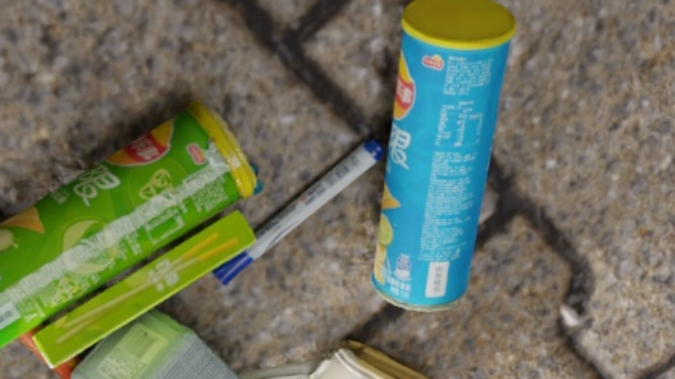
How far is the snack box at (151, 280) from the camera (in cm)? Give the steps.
Opposite edges: (37, 354), (250, 225)
Physical size ≈ 16.5 cm
Apparent size = √((250 − 37)² + (354 − 225)²) = 249 px
Focal length ≈ 1400 px
Distance = focal length × physical size ÷ apparent size = 1400 × 16.5 ÷ 249 = 92.8 cm
